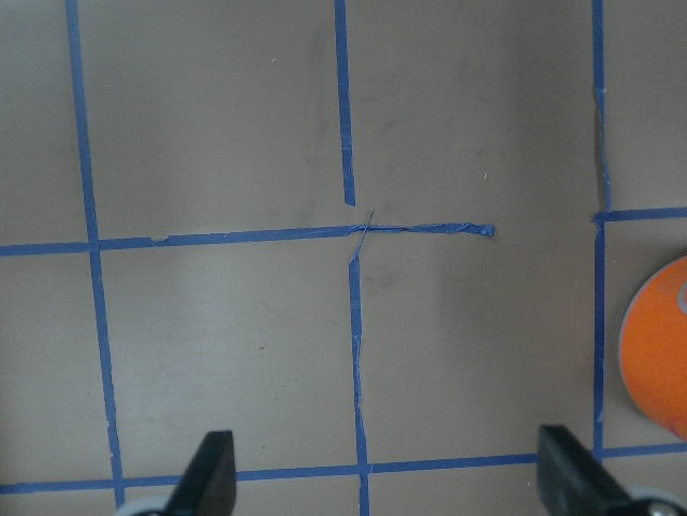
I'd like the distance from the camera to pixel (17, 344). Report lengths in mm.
It's roughly 478 mm from the lens.

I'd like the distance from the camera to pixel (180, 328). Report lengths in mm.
It's roughly 479 mm from the lens.

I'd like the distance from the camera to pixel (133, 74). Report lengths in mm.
It's roughly 455 mm from the lens.

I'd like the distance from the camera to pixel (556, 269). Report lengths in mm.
It's roughly 479 mm from the lens.

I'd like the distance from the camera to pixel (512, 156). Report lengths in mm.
It's roughly 468 mm from the lens.

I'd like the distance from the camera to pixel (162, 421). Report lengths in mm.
It's roughly 488 mm from the lens.

